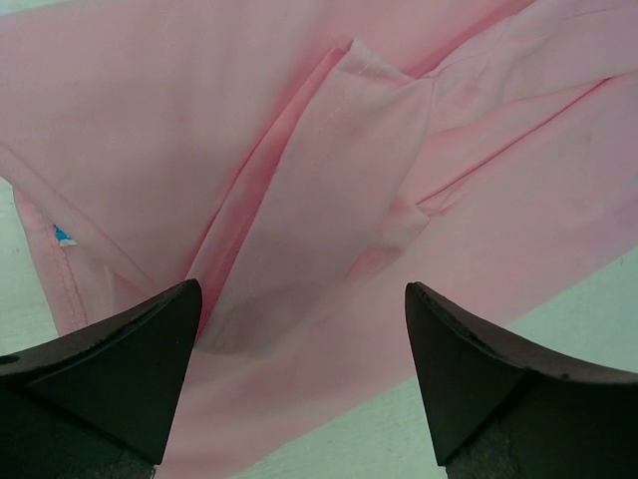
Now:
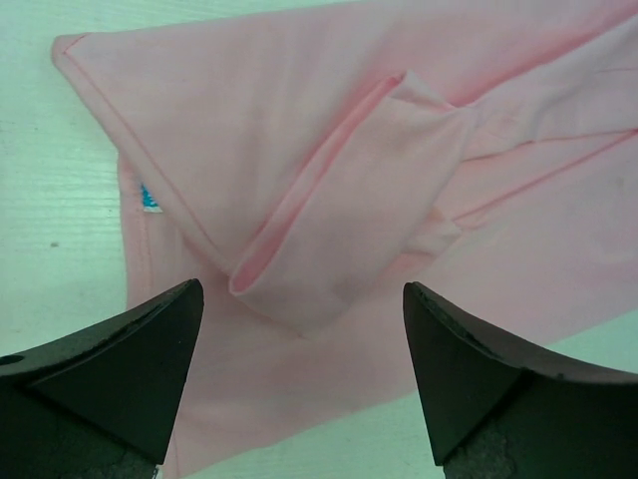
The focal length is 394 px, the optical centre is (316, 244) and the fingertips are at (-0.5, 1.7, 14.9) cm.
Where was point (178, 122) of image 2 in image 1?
[80, 137]
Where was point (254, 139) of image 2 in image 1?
[179, 145]
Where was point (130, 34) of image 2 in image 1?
out of view
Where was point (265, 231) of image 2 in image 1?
[201, 256]
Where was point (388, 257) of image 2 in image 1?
[353, 257]
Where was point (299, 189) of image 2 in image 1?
[238, 200]
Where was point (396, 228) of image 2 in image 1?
[360, 224]
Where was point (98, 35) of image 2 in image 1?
out of view
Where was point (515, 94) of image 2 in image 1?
[480, 55]
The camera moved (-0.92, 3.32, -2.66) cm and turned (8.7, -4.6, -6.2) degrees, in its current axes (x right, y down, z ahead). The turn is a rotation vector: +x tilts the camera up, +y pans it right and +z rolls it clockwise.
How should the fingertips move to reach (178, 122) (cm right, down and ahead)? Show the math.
Same point in image 1: (80, 137)
Lens distortion: small
Corrected for the turn = (80, 137) rotated by (-8.7, 4.6, 6.2) degrees = (136, 181)
Shift in y = 181 - 122 = 59 px
Pixels from centre = 181 - 244 = -63 px
Depth = (focal length * move down - pixels from centre * move ahead) / shift = (394 * 3.32 - (-63) * (-2.66)) / 59 = (1308.08 - 167.58) / 59 = 1140.5 / 59 = 19.3 cm
Right of the camera = (x - centre x) * depth / focal length = (178 - 316) * 19.3 / 394 = -6.8 cm
Down from the camera = (y - centre y) * depth / focal length = (122 - 244) * 19.3 / 394 = -6.0 cm
From the fingertips = (right, down, depth) - fingertips = (-6.8, -6.0, 19.3) - (-0.5, 1.7, 14.9) = (-6.3, -7.7, 4.4) cm
Between the fingers? no
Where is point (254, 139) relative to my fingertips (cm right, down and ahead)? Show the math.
Same point in image 1: (179, 145)
Lens distortion: small
Corrected for the turn = (179, 145) rotated by (-8.7, 4.6, 6.2) degrees = (224, 196)
Shift in y = 196 - 139 = 57 px
Pixels from centre = 196 - 244 = -48 px
Depth = (focal length * move down - pixels from centre * move ahead) / shift = (394 * 3.32 - (-48) * (-2.66)) / 57 = (1308.08 - 127.68) / 57 = 1180.4 / 57 = 20.7 cm
Right of the camera = (x - centre x) * depth / focal length = (254 - 316) * 20.7 / 394 = -3.3 cm
Down from the camera = (y - centre y) * depth / focal length = (139 - 244) * 20.7 / 394 = -5.5 cm
From the fingertips = (right, down, depth) - fingertips = (-3.3, -5.5, 20.7) - (-0.5, 1.7, 14.9) = (-2.8, -7.2, 5.8) cm
Between the fingers? no
